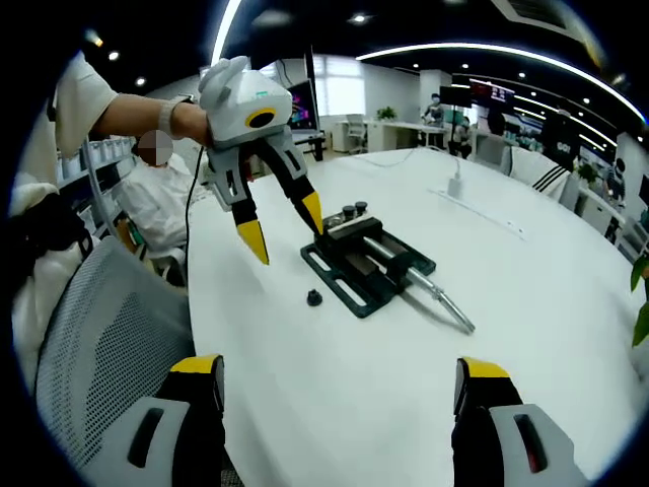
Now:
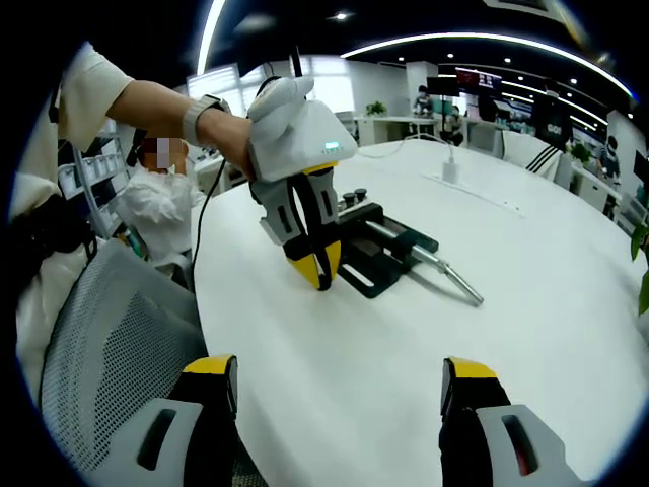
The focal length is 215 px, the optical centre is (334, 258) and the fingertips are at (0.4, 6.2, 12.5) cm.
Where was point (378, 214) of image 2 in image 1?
[377, 230]
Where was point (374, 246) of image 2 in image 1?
[370, 264]
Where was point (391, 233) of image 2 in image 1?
[389, 253]
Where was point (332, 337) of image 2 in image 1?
[320, 353]
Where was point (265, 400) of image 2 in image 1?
[251, 405]
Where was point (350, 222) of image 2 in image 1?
[347, 237]
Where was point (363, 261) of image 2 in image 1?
[357, 279]
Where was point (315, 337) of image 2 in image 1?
[304, 352]
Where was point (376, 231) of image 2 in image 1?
[373, 249]
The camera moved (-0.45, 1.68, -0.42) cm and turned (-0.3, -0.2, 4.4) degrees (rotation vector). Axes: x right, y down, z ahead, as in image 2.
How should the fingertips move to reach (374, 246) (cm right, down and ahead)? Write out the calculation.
In image 1: (370, 264)
Lens distortion: small
With the camera's turn undone = (370, 264) rotated by (0.3, 0.2, -4.4) degrees = (371, 260)
Disparity in y = 260 - 246 = 14 px
Pixels from centre = 260 - 258 = 2 px
Depth = (focal length · move down - pixels from centre · move ahead) / disparity = (215 · 1.68 - 2 · (-0.42)) / 14 = (361.2 - (-0.84)) / 14 = 362.04 / 14 = 25.9 cm
Right of the camera = (x - centre x) · depth / focal length = (374 - 334) · 25.9 / 215 = 4.8 cm
Down from the camera = (y - centre y) · depth / focal length = (246 - 258) · 25.9 / 215 = -1.4 cm
Offset = (right, down, depth) - fingertips = (4.8, -1.4, 25.9) - (0.4, 6.2, 12.5) = (4.4, -7.6, 13.4) cm
Between the fingers? no
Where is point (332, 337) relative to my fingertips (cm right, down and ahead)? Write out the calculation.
In image 1: (320, 353)
Lens distortion: too large to triangulate
Depth by eye ≈ 19.8 cm
Right of the camera ≈ -0.2 cm
Down from the camera ≈ 7.6 cm
Offset = (right, down, depth) - fingertips = (-0.2, 7.6, 19.8) - (0.4, 6.2, 12.5) = (-0.6, 1.4, 7.3) cm
Between the fingers? no
